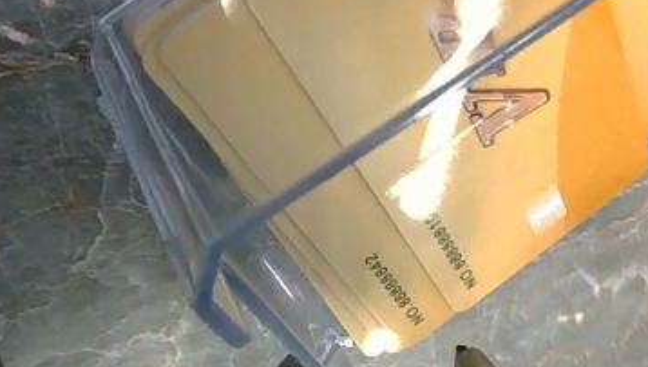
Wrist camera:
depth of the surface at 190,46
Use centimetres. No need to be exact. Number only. 12
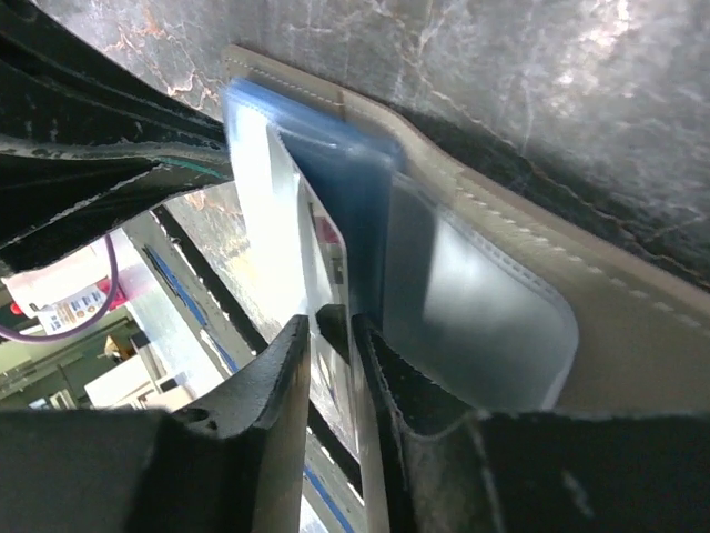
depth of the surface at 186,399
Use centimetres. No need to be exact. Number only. 68
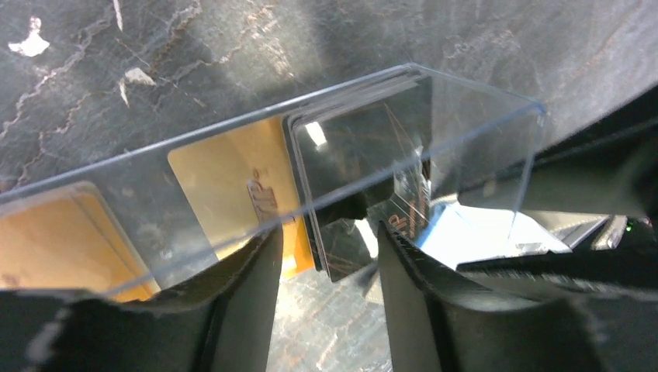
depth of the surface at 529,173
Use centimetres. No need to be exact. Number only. 13
